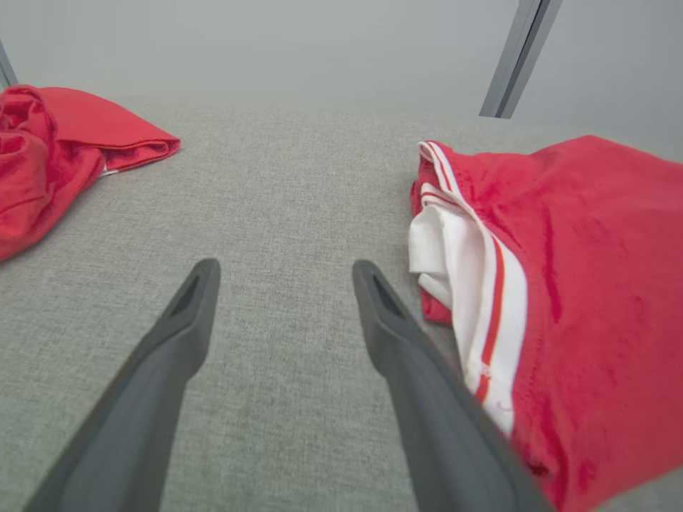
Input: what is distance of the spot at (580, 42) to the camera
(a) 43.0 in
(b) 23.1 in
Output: b
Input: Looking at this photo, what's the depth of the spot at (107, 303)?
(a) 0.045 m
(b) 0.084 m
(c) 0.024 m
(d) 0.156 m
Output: d
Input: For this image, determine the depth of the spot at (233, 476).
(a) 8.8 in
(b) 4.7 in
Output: b
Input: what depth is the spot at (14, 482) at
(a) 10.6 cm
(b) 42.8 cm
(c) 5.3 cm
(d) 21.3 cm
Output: a
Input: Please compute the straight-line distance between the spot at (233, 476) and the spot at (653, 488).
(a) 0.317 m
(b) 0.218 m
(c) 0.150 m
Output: c
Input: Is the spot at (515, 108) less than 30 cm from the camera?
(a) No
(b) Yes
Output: a
